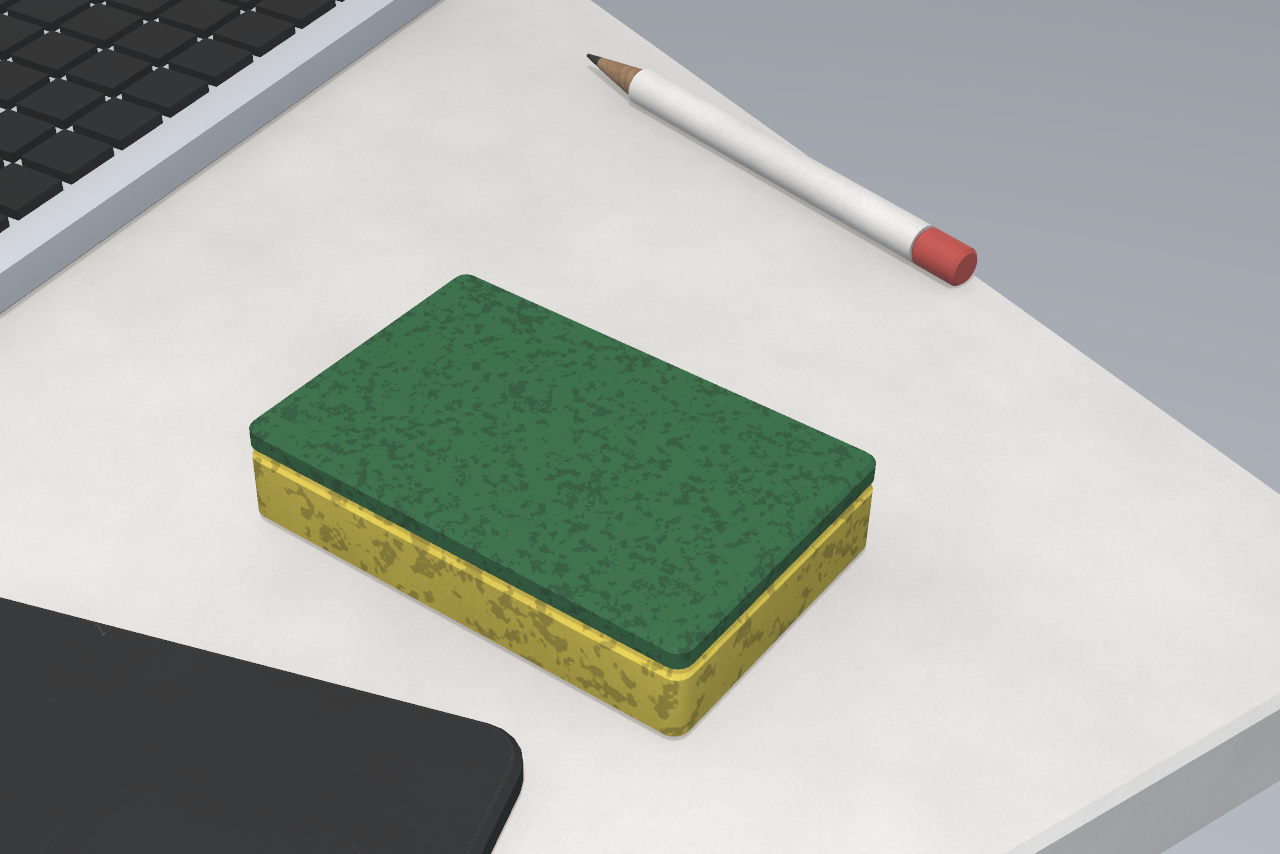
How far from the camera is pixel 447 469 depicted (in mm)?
419

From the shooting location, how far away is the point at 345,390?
0.438 metres

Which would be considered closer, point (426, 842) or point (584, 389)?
point (426, 842)

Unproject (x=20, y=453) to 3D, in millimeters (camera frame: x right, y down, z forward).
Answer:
(-136, 6, 459)

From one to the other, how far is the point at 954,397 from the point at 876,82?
1.545 metres

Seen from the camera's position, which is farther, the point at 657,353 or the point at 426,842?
the point at 657,353

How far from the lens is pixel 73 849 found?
36.3 centimetres

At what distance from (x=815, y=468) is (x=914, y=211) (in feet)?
4.650

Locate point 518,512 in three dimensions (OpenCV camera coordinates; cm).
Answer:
(-2.4, 1.7, 41.0)

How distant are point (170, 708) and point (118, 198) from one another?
17.6 cm

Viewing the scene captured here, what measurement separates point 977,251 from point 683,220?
126.1 centimetres

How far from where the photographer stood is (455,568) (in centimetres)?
40.9

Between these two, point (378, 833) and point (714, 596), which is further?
point (714, 596)

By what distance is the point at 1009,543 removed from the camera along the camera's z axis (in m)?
0.444

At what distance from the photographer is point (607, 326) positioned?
50.1 centimetres

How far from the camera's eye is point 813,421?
18.68 inches

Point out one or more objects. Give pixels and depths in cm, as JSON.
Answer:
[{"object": "pen", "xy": [796, 172], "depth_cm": 54.1}]

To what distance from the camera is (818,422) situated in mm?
474
